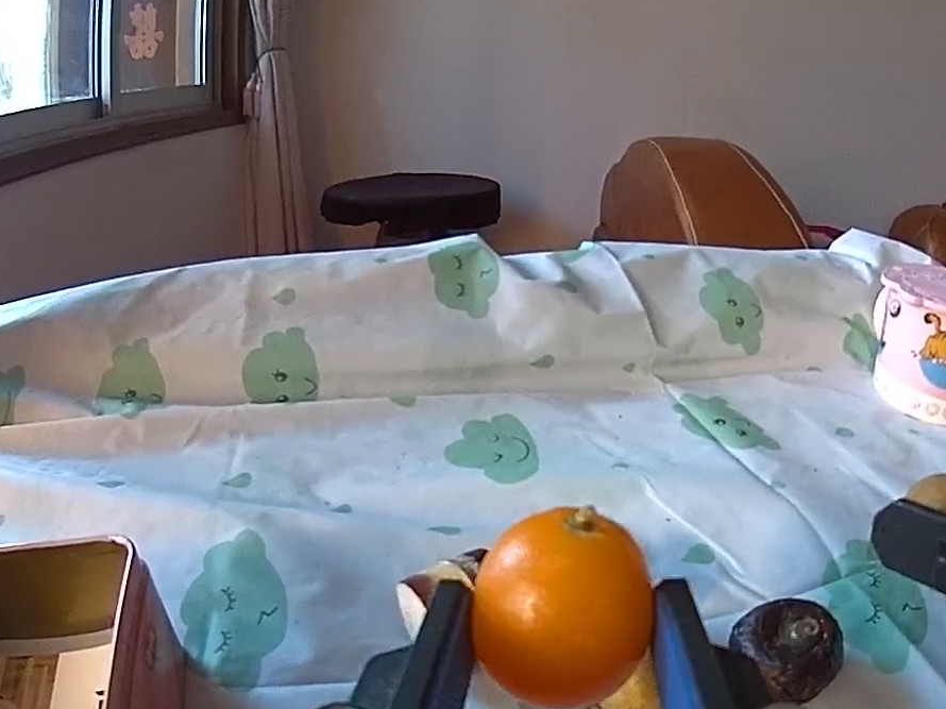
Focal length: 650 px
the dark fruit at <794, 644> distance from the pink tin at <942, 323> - 259 millimetres.
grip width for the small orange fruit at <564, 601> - 32 millimetres.
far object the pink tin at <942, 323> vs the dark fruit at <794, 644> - The pink tin.
